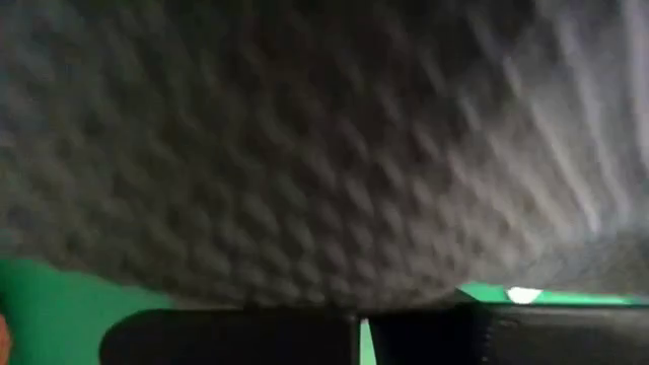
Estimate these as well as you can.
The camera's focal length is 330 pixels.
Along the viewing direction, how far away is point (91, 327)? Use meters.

Close to 0.13 m.

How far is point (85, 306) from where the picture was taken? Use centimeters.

Somewhere near 13 cm.

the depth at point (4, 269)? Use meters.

0.12 m or so.

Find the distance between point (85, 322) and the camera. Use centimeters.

Its depth is about 13 cm.

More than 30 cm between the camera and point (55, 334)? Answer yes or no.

No

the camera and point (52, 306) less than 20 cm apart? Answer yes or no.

Yes

